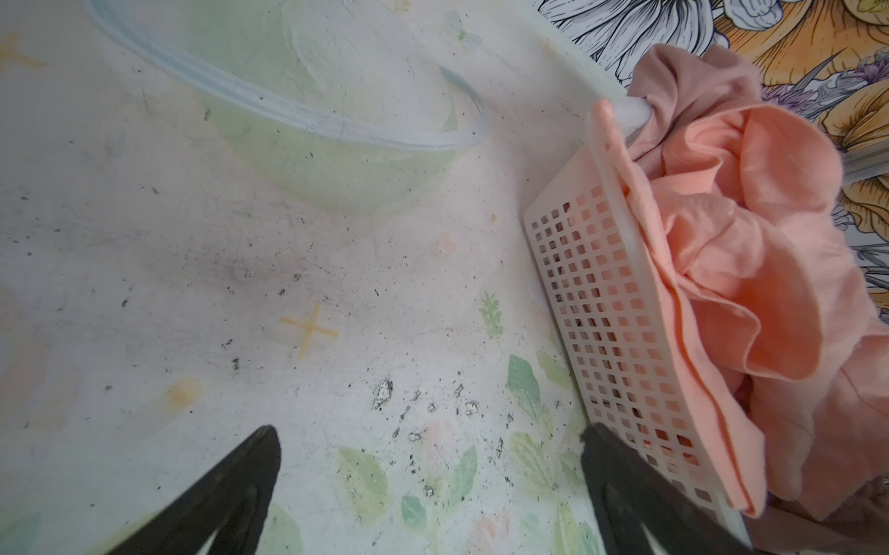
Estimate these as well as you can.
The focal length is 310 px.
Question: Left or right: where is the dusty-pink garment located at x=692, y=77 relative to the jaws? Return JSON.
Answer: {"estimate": "right"}

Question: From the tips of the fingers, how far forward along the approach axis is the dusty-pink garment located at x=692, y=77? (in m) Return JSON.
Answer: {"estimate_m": 0.215}

